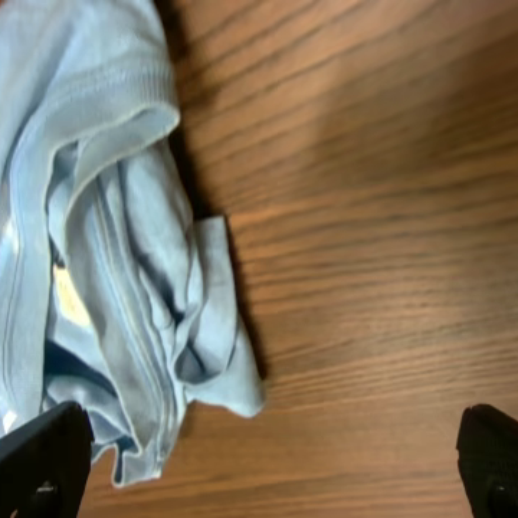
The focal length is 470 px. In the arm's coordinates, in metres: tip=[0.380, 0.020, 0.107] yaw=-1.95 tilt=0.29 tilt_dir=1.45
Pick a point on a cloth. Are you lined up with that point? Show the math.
Cloth: at (36, 271)
Going straight down, the gripper lands at: (353, 212)
Offset right in the image ≈ -0.127 m
Offset up in the image ≈ -0.026 m
Image right, in the arm's axes = (cos(yaw), sin(yaw)) = (cos(-1.95), sin(-1.95)) = (-0.370, -0.929)
Image up, in the arm's axes = (-sin(yaw), cos(yaw)) = (0.929, -0.370)
Move = offset right × image right + offset up × image up = -0.127 × (-0.370, -0.929) + (-0.026) × (0.929, -0.370) = (0.023, 0.128) m
Target = tip + move = (0.380, 0.020) + (0.023, 0.128) = (0.403, 0.148) m
Distance to move = √(0.023² + 0.128²) = 0.130 m
Lined up (within 0.02 m)? 0.130 ≥ 0.02, so no
